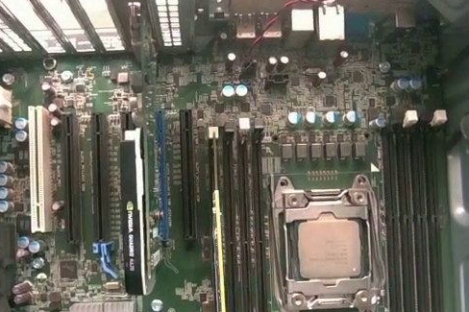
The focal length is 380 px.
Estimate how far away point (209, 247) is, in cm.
27.0
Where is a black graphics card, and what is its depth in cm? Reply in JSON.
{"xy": [133, 211], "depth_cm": 20.0}
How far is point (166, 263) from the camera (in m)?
0.270
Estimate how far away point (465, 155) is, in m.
0.262
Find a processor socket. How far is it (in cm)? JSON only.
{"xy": [328, 250], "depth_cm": 26.4}
